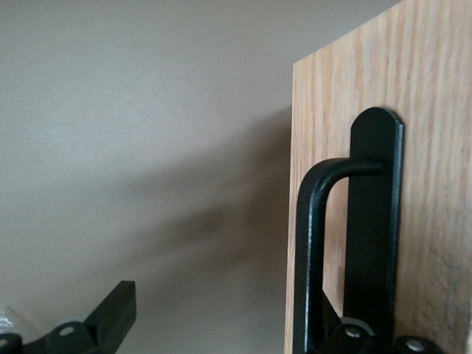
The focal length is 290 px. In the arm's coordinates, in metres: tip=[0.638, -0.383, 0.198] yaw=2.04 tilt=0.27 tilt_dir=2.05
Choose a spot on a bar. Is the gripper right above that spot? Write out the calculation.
Bar: pixel (313, 243)
Going straight down, the gripper lands at: (185, 200)
Error right in the image ≈ 0.026 m
Error up in the image ≈ 0.036 m, after correcting for the viewing angle (in raw pixels, the point is below the landing spot)
Image right, in the arm's axes = (cos(yaw), sin(yaw)) = (cos(2.04), sin(2.04)) = (-0.452, 0.892)
Image up, in the arm's axes = (-sin(yaw), cos(yaw)) = (-0.892, -0.452)
Move = error right × image right + error up × image up = 0.026 × (-0.452, 0.892) + 0.036 × (-0.892, -0.452) = (-0.044, 0.007) m
Target = tip + move = (0.638, -0.383) + (-0.044, 0.007) = (0.594, -0.376) m
Length of the move = √((-0.044)² + 0.007²) = 0.045 m
Lined up (within 0.02 m)? 0.045 ≥ 0.02, so no
